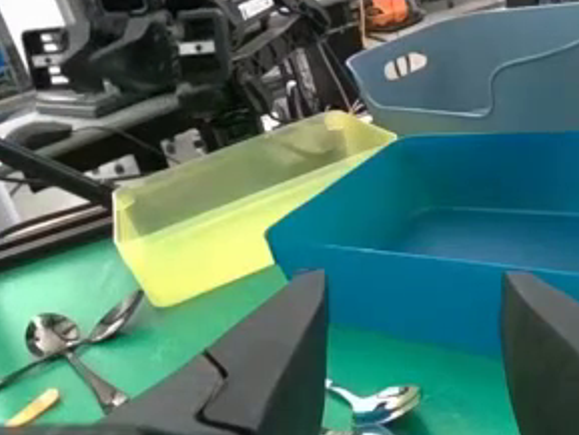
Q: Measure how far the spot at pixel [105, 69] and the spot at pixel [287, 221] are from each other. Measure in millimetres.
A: Roughly 218 millimetres
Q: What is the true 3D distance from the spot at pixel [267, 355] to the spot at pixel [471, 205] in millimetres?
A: Roughly 508 millimetres
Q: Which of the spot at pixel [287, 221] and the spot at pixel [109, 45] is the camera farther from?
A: The spot at pixel [109, 45]
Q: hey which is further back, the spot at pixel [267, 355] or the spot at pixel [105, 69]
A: The spot at pixel [105, 69]
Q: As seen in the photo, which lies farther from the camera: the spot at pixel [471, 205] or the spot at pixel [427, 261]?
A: The spot at pixel [471, 205]
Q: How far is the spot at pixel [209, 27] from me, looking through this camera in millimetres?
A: Roughly 589 millimetres
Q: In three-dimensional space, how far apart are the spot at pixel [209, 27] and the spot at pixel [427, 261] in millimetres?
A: Roughly 337 millimetres
